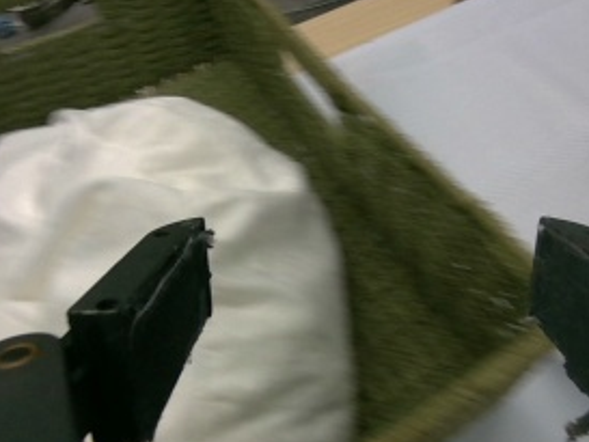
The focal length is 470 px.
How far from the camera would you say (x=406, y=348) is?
26.4 cm

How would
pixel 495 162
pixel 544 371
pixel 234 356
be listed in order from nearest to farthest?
pixel 234 356, pixel 544 371, pixel 495 162

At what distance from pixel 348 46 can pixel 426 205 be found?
24.1 centimetres

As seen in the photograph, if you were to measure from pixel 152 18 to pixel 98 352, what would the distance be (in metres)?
0.380

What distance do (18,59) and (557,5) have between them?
0.455 meters

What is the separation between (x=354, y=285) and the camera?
290 millimetres

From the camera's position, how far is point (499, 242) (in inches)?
7.45

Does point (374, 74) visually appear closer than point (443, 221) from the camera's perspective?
No

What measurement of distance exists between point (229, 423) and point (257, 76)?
0.882 ft

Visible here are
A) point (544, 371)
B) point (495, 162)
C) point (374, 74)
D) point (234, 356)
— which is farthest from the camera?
point (374, 74)

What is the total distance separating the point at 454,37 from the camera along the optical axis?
0.396m

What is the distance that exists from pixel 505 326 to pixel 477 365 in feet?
0.163

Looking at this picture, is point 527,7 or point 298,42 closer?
point 298,42

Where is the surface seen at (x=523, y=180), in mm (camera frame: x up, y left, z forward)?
(28, -159, 312)

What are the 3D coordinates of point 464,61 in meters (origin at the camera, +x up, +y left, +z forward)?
(0.134, -0.143, 0.380)

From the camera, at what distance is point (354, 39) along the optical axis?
0.420m

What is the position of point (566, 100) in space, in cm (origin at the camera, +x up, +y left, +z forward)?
(9.3, -21.0, 34.2)

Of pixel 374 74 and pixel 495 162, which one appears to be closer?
pixel 495 162

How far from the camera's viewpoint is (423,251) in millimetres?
251

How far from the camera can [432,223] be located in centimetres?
22.9

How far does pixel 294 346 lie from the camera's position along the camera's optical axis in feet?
0.713

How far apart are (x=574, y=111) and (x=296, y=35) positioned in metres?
0.221

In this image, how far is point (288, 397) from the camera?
8.24 inches
